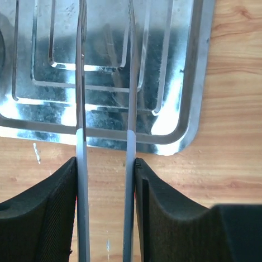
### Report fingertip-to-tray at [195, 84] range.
0.153 m

